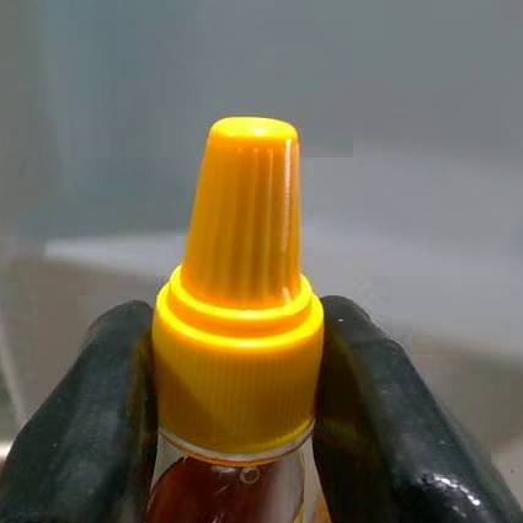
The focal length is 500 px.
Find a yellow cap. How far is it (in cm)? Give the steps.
Position in the image: (238, 329)
Edge pixels: (238, 117), (238, 454)
Size in the image = 454 - 117 = 337 px
Real size ≈ 5.1 cm
Distance = focal length × real size / size in the image = 500 × 5.1 / 337 = 7.6 cm
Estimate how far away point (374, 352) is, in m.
0.07
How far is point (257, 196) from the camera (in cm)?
6.7
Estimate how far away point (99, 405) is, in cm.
6.3
